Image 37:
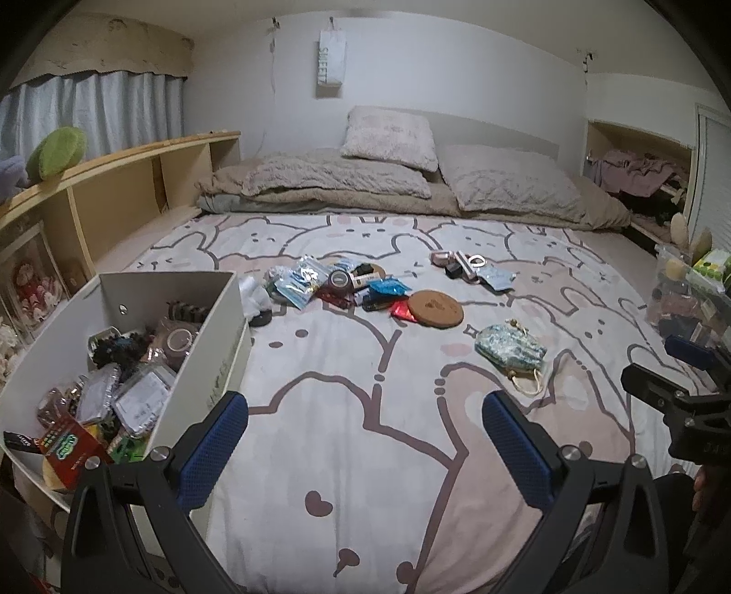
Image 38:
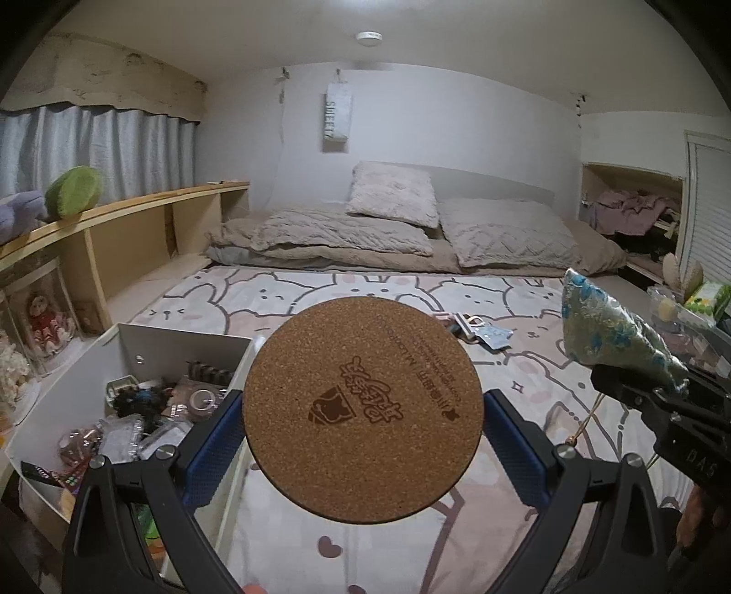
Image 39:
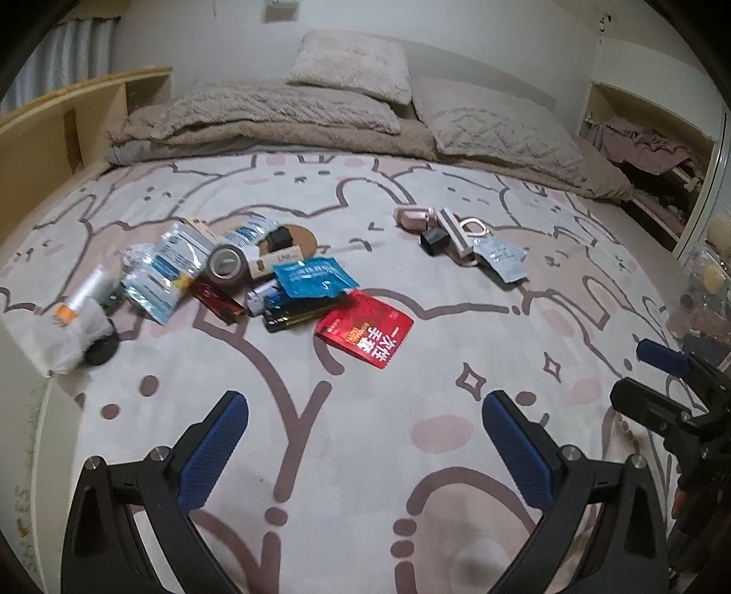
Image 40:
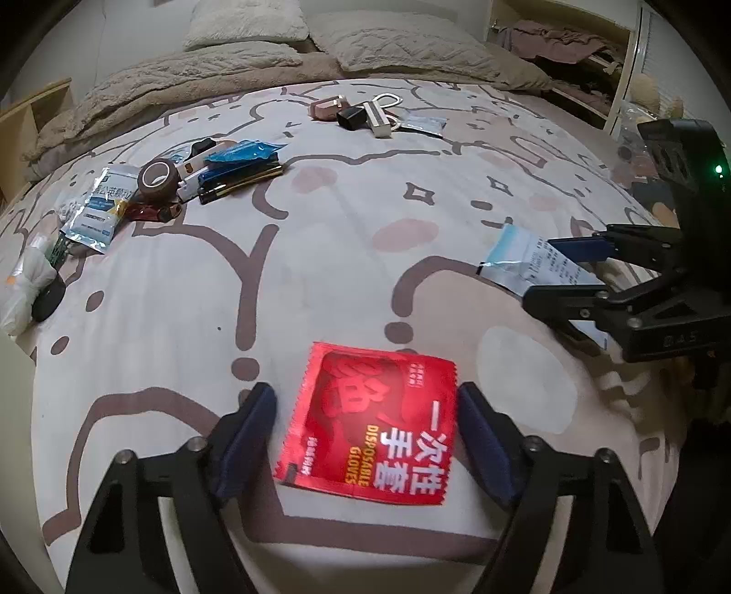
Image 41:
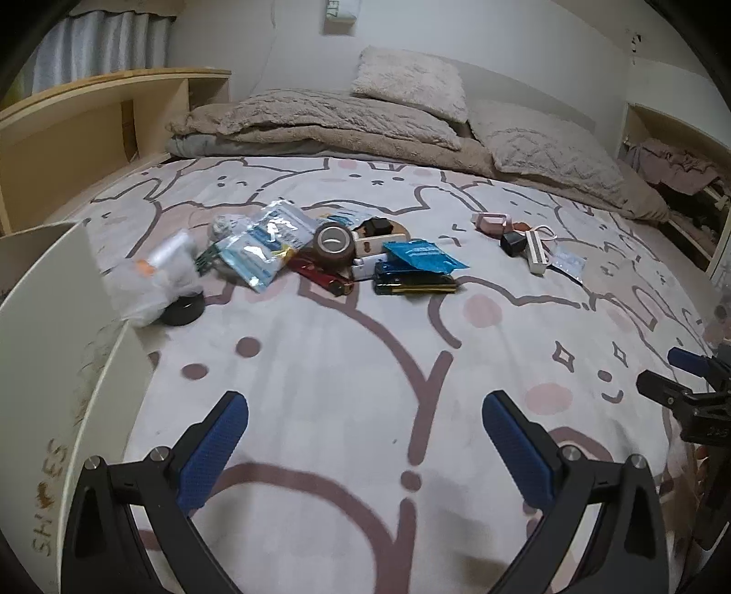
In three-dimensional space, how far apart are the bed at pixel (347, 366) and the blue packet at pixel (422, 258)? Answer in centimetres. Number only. 12.5
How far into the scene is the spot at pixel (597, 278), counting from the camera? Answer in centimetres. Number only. 32.4
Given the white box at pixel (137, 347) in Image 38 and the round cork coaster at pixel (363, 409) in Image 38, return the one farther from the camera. white box
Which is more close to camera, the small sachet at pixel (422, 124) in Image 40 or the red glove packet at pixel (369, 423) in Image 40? red glove packet
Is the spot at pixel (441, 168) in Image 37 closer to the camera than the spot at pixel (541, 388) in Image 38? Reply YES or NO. NO.
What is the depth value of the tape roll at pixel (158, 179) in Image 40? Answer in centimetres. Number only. 18.8
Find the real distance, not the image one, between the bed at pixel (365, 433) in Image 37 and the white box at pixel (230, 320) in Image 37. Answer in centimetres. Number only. 19.5
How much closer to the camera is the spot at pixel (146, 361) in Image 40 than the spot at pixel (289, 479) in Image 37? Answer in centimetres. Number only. 11.4
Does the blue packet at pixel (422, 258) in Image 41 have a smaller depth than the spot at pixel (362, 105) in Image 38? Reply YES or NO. YES.
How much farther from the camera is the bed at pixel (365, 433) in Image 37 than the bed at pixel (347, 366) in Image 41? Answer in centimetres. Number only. 8.9
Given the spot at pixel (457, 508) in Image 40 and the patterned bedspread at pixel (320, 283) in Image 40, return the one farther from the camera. patterned bedspread at pixel (320, 283) in Image 40
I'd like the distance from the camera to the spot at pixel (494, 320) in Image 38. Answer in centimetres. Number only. 67.6
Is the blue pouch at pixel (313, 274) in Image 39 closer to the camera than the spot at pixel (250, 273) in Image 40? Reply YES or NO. NO.
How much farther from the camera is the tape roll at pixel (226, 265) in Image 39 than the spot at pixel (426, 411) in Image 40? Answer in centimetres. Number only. 13.8
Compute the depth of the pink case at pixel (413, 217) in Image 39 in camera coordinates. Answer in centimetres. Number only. 34.7
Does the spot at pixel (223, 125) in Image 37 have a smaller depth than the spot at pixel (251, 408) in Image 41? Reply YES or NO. NO.
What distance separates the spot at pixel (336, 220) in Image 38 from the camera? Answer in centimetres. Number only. 102.9
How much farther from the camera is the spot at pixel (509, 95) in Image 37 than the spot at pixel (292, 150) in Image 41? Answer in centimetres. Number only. 33.3
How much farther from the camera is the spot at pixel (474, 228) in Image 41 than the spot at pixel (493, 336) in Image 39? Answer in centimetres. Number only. 12.8
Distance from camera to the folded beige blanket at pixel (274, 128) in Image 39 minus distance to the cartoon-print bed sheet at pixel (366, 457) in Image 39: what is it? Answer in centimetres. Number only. 39.0
